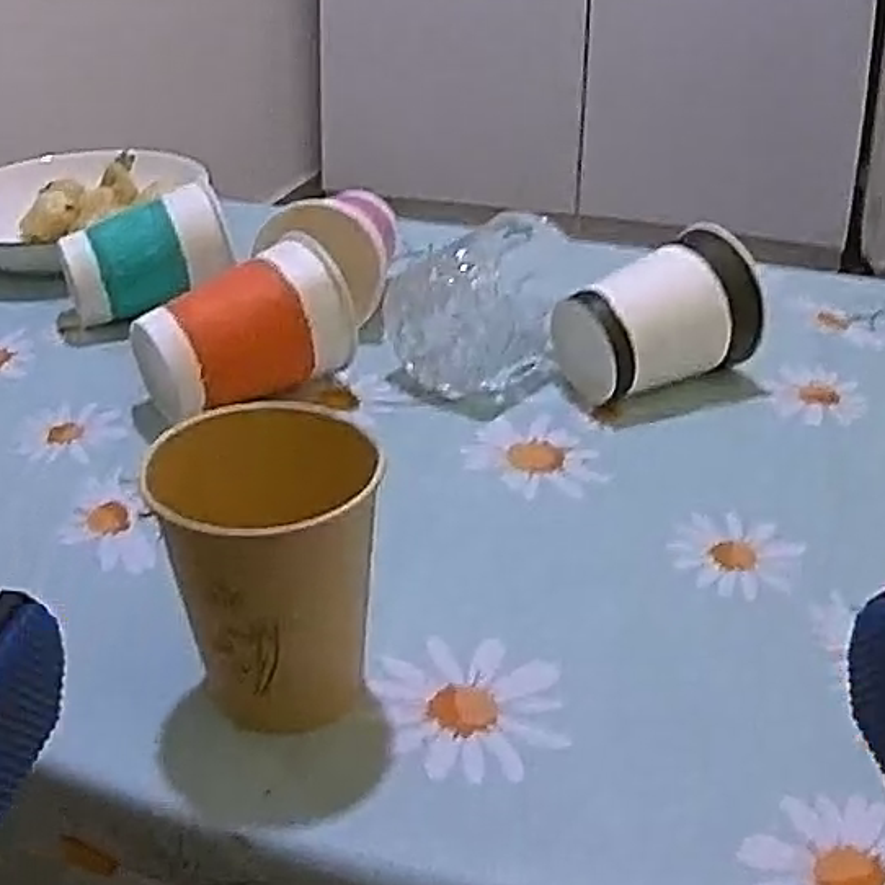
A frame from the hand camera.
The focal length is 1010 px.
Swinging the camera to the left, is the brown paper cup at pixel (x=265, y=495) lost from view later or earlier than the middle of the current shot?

later

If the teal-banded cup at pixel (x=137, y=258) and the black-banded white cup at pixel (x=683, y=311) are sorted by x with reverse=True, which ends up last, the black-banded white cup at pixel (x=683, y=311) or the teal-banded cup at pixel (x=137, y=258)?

the teal-banded cup

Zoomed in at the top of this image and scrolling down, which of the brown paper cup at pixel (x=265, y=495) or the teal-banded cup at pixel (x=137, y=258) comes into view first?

the teal-banded cup

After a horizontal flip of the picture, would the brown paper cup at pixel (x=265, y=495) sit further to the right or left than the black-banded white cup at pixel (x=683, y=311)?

right

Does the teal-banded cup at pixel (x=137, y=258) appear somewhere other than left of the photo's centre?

no

